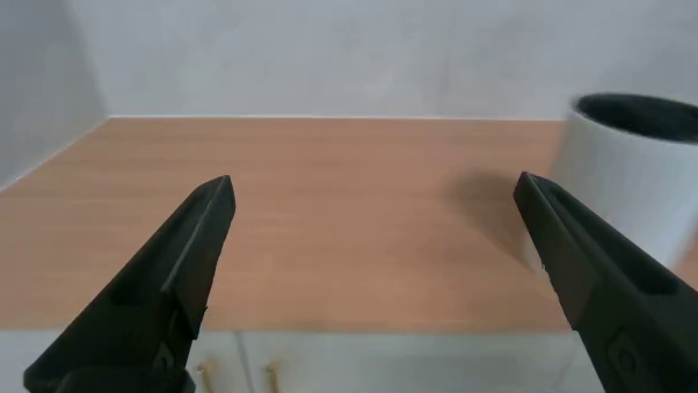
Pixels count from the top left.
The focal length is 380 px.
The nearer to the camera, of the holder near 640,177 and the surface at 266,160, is the holder near 640,177.
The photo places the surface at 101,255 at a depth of 48.9 cm.
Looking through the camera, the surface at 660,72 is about 87.0 cm away.
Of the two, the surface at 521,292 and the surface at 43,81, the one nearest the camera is the surface at 521,292.
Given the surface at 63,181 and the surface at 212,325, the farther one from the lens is the surface at 63,181.
